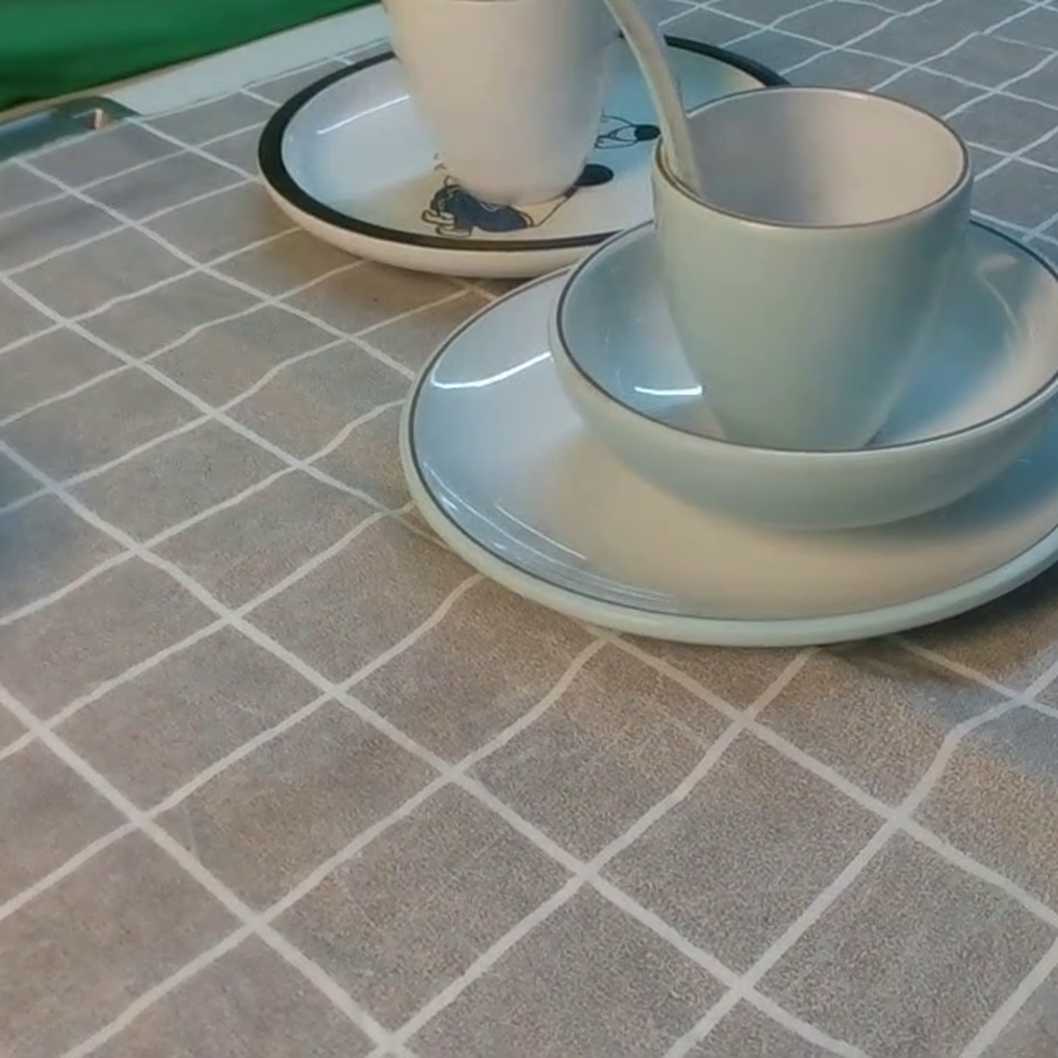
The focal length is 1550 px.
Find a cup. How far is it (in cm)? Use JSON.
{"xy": [814, 245], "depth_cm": 33.1}
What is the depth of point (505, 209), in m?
0.527
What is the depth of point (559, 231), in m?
0.514
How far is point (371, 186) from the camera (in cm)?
54.0
